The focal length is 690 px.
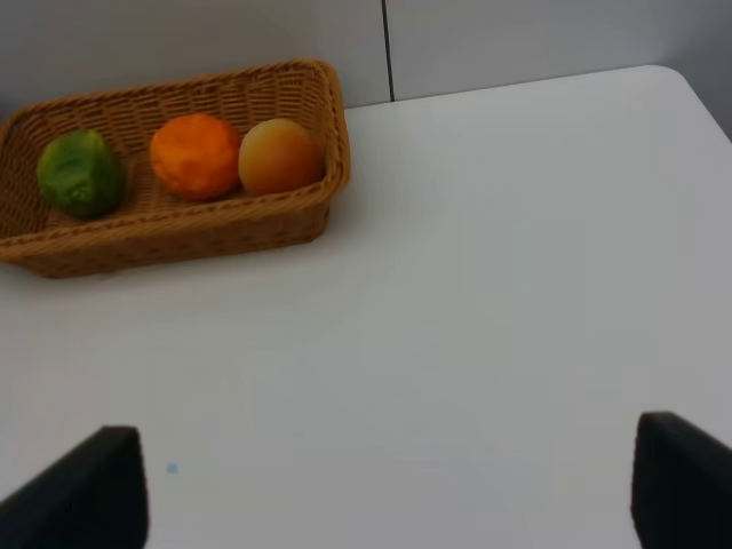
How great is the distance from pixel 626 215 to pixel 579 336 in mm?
128

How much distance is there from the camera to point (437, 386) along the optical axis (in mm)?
450

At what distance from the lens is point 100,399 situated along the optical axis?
0.475 metres

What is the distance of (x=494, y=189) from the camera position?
57.7cm

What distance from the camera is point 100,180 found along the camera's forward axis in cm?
55.5

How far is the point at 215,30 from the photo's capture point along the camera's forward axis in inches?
23.80

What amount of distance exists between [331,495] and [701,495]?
0.331m

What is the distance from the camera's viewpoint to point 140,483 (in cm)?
11.9

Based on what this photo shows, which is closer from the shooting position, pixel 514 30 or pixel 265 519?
pixel 265 519

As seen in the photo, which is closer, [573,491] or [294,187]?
[573,491]

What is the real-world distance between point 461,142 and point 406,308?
0.202m

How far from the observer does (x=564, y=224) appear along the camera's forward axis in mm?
537

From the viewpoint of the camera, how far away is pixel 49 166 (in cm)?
55.2

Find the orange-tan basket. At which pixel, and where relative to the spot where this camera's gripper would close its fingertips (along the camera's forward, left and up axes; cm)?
(173,235), offset (37.7, 14.2, 6.3)

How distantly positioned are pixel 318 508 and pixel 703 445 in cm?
32.8

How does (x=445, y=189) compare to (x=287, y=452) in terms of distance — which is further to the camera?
(x=445, y=189)

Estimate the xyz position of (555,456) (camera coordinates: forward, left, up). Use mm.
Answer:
(406, -112, -104)

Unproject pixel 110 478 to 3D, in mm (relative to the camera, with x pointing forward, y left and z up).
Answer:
(106, 39, -30)
